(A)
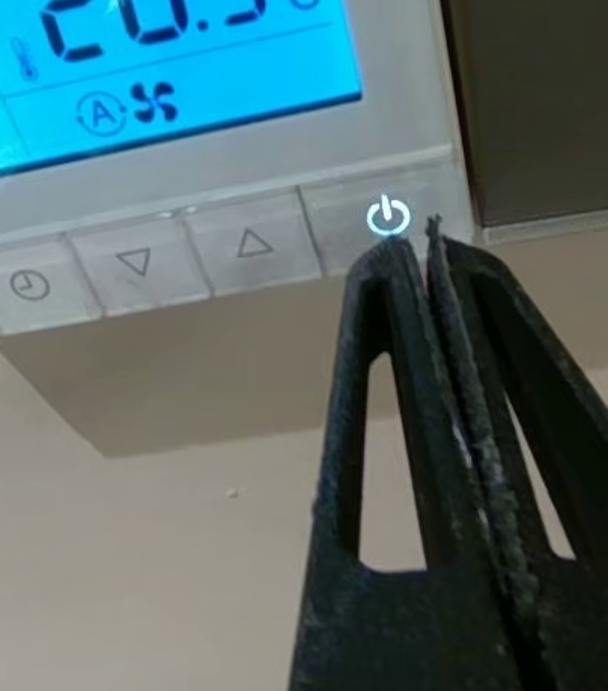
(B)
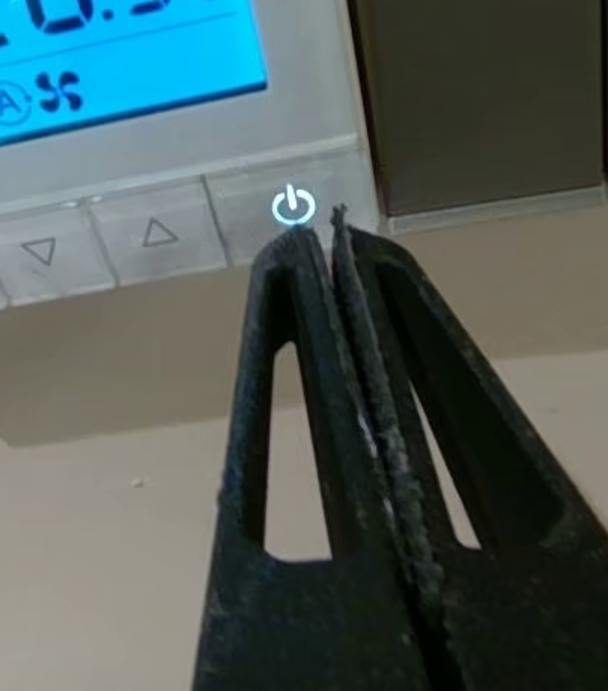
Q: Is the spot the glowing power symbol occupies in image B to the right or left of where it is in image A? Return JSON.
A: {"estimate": "left"}
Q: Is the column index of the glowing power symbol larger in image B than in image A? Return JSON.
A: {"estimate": "no"}
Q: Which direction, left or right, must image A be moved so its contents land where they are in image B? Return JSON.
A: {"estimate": "left"}
